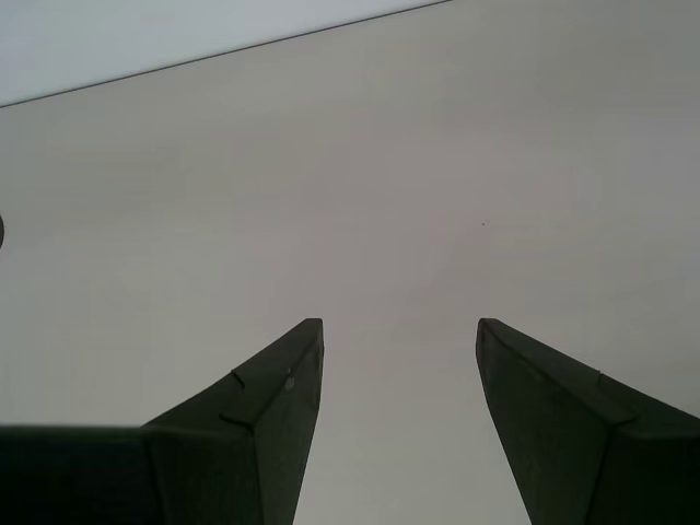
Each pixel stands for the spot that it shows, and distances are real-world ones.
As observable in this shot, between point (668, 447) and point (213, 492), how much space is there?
5.1 cm

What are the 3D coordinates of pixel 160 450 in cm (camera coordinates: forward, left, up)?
(3.5, 1.6, -1.5)

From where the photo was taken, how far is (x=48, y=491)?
0.036 m

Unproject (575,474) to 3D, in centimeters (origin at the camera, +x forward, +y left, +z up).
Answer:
(6.5, -3.3, -3.2)

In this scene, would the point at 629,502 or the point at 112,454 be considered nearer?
the point at 112,454

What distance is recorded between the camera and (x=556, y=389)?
0.069 metres

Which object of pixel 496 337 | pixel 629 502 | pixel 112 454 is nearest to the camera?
pixel 112 454

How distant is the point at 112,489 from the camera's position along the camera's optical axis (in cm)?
3.5

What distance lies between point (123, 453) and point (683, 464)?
0.183 feet

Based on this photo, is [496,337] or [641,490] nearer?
[641,490]

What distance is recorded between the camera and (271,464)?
0.213 feet

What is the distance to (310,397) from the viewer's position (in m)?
0.088

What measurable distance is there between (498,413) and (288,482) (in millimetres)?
46

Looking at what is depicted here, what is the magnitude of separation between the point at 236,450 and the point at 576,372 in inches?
2.25

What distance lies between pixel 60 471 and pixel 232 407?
0.028 metres

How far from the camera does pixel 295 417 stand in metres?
0.078

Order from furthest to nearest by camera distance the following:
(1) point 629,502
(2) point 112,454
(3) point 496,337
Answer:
1. (3) point 496,337
2. (1) point 629,502
3. (2) point 112,454

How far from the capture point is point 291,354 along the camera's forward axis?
8.1 cm

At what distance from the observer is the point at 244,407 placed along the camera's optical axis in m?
0.061

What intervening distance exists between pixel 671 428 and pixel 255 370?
0.203 feet

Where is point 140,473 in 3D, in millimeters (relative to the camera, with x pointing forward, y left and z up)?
(35, 18, -17)

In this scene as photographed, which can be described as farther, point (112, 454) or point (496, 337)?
point (496, 337)

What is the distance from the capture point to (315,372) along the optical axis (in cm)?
9.2
